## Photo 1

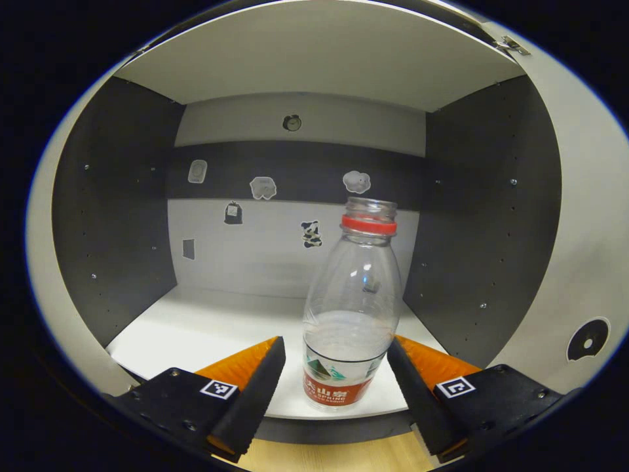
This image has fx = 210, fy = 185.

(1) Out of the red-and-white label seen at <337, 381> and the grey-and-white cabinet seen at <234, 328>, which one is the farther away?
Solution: the grey-and-white cabinet
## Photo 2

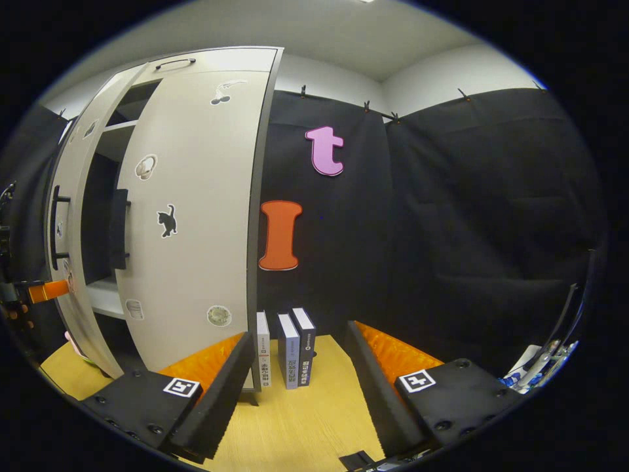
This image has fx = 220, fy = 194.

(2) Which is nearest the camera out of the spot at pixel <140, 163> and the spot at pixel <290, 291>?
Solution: the spot at pixel <140, 163>
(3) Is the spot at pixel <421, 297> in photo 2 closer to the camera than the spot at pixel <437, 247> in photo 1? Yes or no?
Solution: no
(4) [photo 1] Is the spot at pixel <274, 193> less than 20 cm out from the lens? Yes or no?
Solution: no
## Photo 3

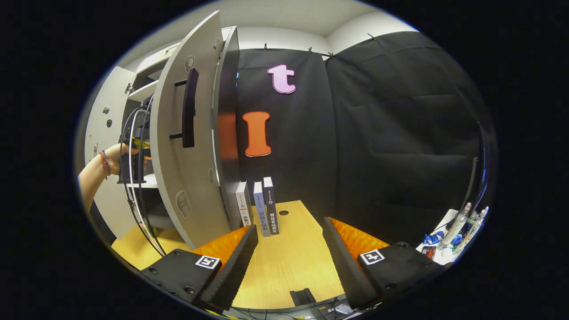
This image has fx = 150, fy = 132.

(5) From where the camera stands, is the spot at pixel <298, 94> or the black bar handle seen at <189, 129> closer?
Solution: the black bar handle seen at <189, 129>
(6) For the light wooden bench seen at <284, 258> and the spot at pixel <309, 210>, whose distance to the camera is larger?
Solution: the spot at pixel <309, 210>
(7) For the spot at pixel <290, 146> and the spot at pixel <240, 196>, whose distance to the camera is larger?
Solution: the spot at pixel <290, 146>
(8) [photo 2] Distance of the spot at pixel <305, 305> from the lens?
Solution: 85.9 cm
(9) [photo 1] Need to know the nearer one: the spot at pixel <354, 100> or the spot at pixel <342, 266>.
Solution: the spot at pixel <342, 266>
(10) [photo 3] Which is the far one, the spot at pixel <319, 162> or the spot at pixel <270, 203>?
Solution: the spot at pixel <319, 162>
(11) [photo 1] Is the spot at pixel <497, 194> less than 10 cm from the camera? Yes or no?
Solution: no
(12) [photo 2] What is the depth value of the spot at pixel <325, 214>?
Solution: 88.3 cm
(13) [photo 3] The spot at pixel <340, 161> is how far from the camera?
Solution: 90.5 cm
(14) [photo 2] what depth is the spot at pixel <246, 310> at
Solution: 33.0 cm
